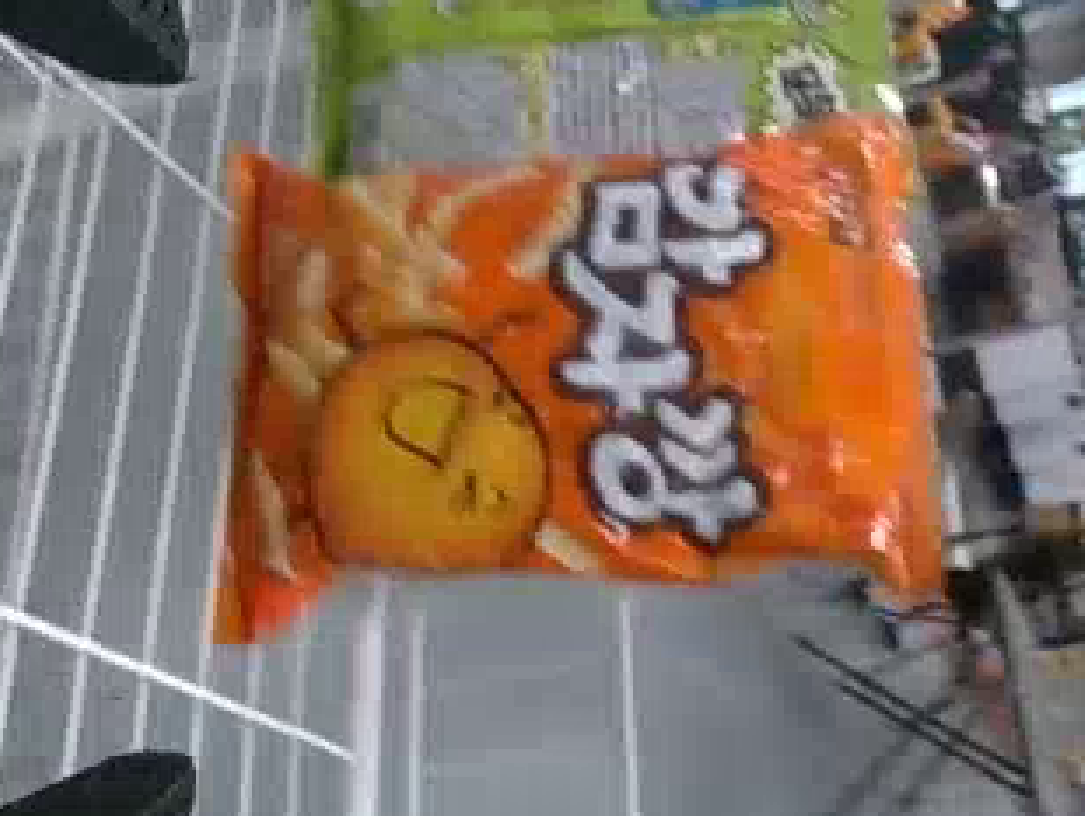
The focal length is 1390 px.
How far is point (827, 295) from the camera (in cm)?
42.9
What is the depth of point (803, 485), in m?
0.41
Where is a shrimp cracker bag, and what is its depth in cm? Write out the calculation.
Position in the image: (621, 365)
Opposite edges: (241, 399), (922, 352)
Apparent span = √((922 − 241)² + (399 − 352)²) = 683 px
True span ≈ 21.5 cm
Depth = focal length × true span ÷ apparent span = 1390 × 21.5 ÷ 683 = 43.8 cm
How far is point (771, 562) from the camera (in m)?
0.41
